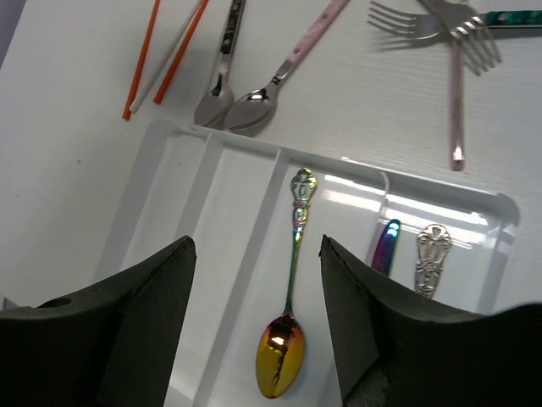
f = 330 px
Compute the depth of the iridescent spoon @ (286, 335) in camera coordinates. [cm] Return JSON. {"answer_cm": 28.2}
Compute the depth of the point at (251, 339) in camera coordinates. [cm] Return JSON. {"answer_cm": 31.7}
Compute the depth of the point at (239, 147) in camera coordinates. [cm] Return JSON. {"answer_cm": 35.6}
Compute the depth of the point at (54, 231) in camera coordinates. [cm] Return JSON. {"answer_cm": 43.8}
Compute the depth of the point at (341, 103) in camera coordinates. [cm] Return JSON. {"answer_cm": 33.0}
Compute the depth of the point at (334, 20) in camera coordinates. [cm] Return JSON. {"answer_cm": 34.8}
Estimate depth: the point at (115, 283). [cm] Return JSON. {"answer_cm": 9.0}
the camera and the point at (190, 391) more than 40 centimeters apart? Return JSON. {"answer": false}
